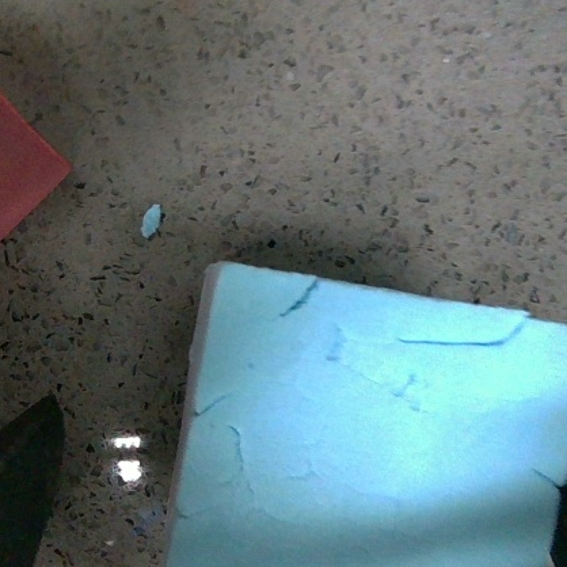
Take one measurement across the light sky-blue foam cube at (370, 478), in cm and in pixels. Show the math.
Real size ≈ 5.8 cm
Endpoints: (178, 448), (558, 508)
Size in the image = √((558 − 178)² + (508 − 448)²) = 385 px
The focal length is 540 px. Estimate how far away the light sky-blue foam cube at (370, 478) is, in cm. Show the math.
Distance from the camera = focal length × real size / size in the image = 540 × 5.8 / 385 = 8.1 cm
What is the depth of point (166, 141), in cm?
12.9
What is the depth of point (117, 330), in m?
0.13
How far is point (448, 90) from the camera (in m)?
0.14
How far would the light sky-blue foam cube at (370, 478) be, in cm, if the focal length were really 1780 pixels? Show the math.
Distance from the camera = focal length × real size / size in the image = 1780 × 5.8 / 385 = 26.8 cm
